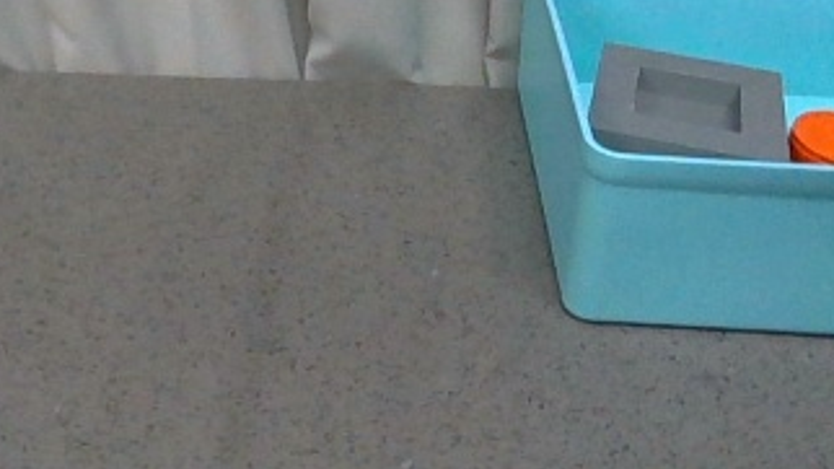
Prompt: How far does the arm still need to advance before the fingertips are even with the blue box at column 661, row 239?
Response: 0.292 metres.

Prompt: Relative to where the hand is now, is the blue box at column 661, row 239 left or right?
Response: Right.

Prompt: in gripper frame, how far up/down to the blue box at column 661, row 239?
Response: Down by 0.188 metres.

